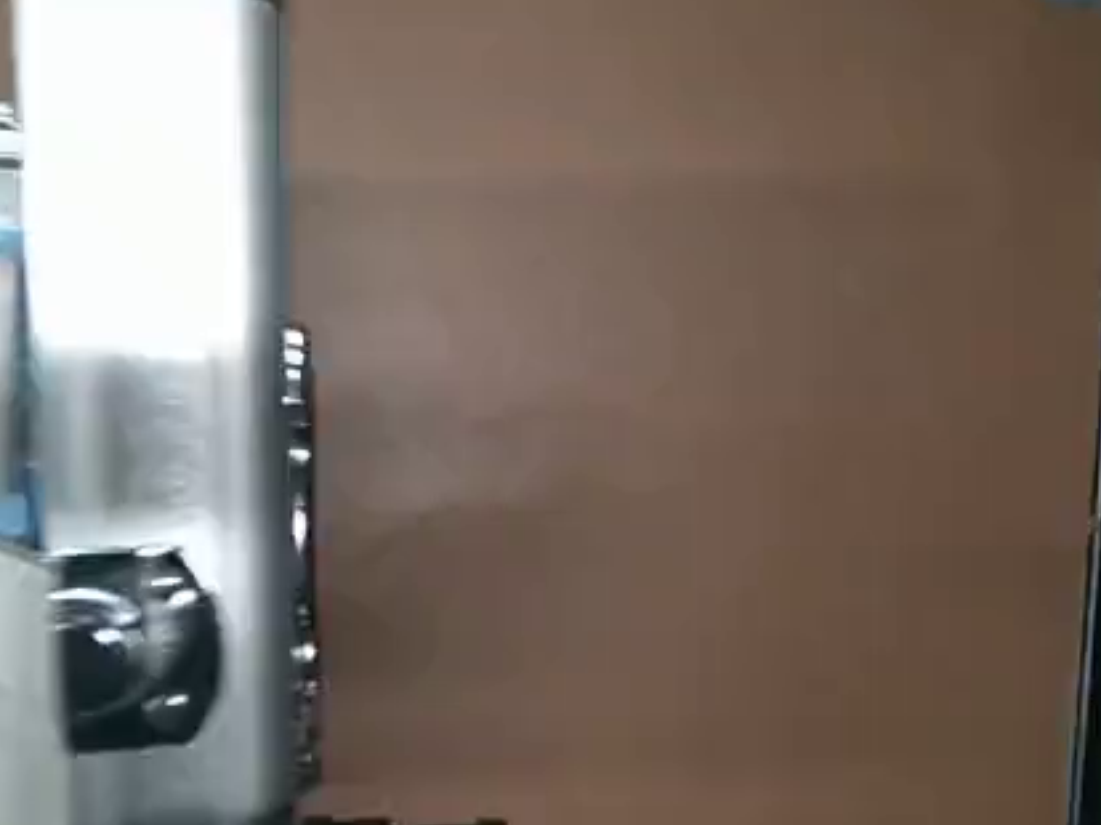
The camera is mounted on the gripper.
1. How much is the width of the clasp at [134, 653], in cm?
2.5 centimeters
